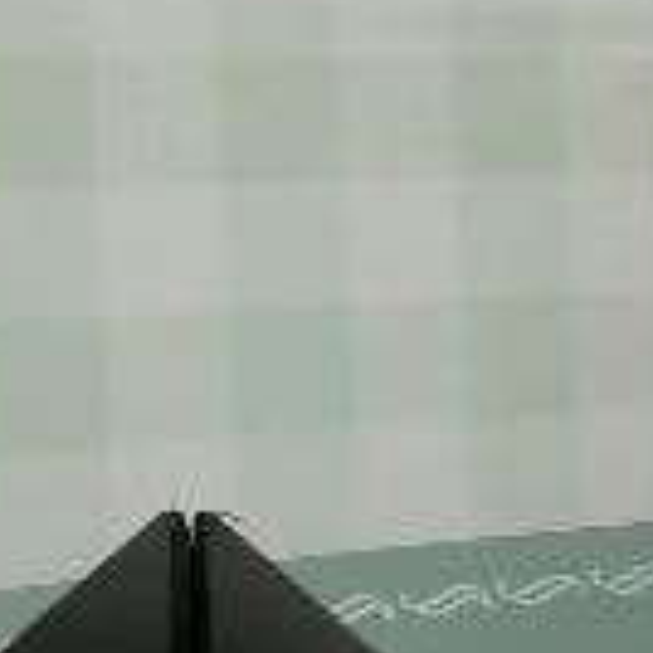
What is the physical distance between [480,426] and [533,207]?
0.245ft

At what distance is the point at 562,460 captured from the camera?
39.4cm

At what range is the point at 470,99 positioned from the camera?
0.390 meters

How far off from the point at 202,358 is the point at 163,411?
0.067 feet

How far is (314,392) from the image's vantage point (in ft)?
1.203

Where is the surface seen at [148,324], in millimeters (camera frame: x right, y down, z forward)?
(-53, -1, 350)

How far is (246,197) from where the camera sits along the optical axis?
0.363 m

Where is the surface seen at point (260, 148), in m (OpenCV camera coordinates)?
(-0.020, -0.055, 0.365)

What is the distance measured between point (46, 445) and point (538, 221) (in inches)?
6.93

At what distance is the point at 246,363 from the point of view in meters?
0.360

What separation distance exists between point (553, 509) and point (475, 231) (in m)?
0.095

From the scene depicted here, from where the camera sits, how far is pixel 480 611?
1.250ft

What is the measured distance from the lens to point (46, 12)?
346 millimetres

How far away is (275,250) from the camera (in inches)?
14.37

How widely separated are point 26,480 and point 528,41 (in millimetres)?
216

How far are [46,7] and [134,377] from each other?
4.47 inches

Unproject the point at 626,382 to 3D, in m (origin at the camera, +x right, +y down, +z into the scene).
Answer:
(0.100, 0.019, 0.403)

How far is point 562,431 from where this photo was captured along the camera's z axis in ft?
1.294
